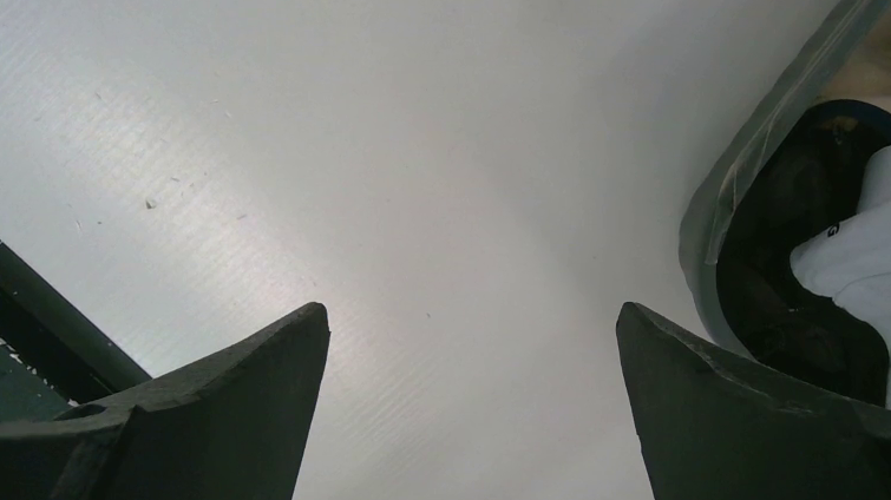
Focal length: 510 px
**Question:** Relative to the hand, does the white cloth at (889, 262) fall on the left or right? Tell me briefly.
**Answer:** Looks like right.

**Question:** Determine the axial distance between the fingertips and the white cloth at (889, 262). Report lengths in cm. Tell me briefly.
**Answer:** 3.8 cm or so.

